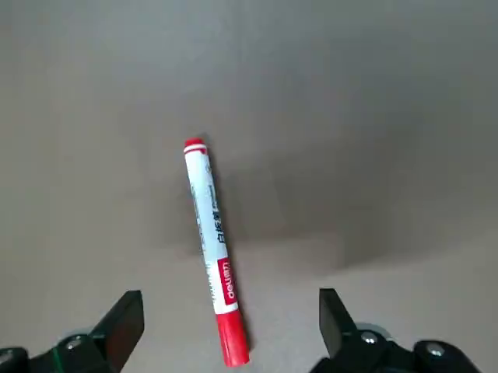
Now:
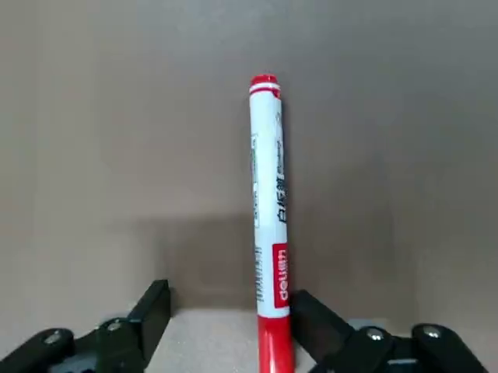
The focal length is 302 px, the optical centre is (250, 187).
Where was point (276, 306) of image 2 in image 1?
[227, 304]
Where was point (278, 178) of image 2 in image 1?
[214, 212]
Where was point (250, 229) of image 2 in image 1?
[203, 252]
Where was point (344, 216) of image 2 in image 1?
[266, 230]
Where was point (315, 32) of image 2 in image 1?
[226, 99]
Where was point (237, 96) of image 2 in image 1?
[178, 156]
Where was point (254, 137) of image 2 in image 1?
[192, 186]
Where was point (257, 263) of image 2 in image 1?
[208, 275]
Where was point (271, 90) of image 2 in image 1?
[199, 149]
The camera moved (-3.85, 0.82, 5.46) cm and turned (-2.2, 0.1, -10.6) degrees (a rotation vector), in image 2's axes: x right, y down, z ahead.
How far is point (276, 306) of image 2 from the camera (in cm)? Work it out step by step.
In image 1: (227, 304)
Lens distortion: small
Corrected for the turn = (227, 304) rotated by (2.2, -0.1, 10.6) degrees = (207, 285)
Shift in x = 207 - 276 = -69 px
Pixels from centre = 207 - 250 = -43 px
Depth = (focal length * move right - pixels from centre * move ahead) / shift = (302 * (-3.85) - (-43) * 5.46) / (-69) = (-1162.7 - (-234.78)) / (-69) = -927.92 / (-69) = 13.4 cm
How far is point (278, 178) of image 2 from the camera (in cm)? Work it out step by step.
In image 1: (214, 212)
Lens distortion: small
Corrected for the turn = (214, 212) rotated by (2.2, -0.1, 10.6) degrees = (211, 193)
Shift in x = 211 - 278 = -67 px
Pixels from centre = 211 - 250 = -39 px
Depth = (focal length * move right - pixels from centre * move ahead) / shift = (302 * (-3.85) - (-39) * 5.46) / (-67) = (-1162.7 - (-212.94)) / (-67) = -949.76 / (-67) = 14.2 cm
